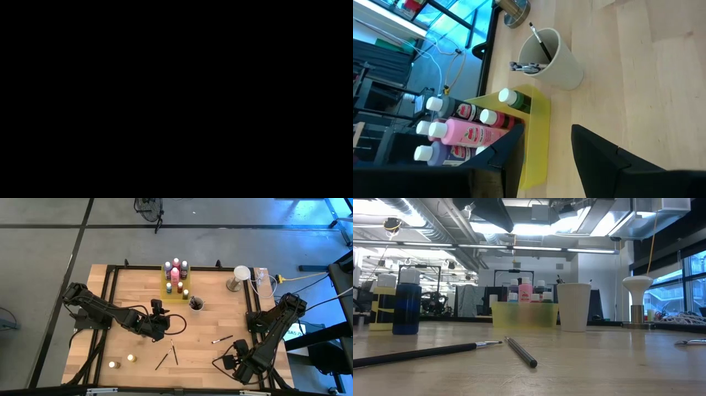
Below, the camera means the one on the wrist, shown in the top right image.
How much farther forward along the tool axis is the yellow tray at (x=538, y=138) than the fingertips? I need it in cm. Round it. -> About 18 centimetres
